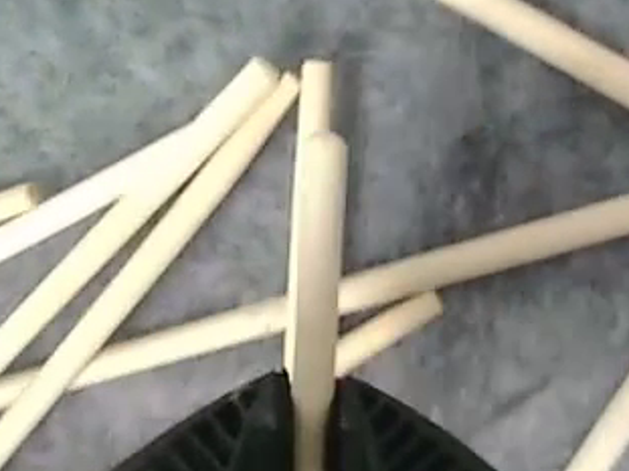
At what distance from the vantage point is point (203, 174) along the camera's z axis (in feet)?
0.561

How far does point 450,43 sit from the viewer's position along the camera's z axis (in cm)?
15.6

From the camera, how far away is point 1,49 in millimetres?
184

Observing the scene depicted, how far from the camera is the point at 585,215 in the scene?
0.493 feet

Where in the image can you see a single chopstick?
(310, 245)

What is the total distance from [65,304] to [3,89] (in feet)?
0.147

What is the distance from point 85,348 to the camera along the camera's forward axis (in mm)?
185

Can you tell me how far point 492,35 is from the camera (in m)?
0.154

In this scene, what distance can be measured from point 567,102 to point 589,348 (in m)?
0.041

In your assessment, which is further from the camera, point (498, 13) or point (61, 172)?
point (61, 172)

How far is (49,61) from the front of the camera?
181 mm

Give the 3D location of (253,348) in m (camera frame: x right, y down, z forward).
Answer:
(-0.011, 0.021, 0.174)

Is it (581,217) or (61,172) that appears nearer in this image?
(581,217)

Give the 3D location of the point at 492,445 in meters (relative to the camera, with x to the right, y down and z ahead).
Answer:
(0.031, 0.037, 0.161)

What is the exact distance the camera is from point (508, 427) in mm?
160

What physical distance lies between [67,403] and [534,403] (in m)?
0.095

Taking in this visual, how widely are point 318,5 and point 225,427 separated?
0.262ft
